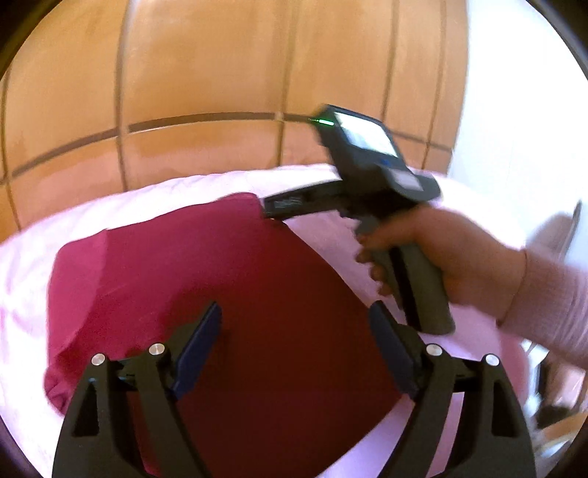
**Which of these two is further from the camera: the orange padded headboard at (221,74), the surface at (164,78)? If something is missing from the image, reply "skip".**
orange padded headboard at (221,74)

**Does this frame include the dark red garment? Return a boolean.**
True

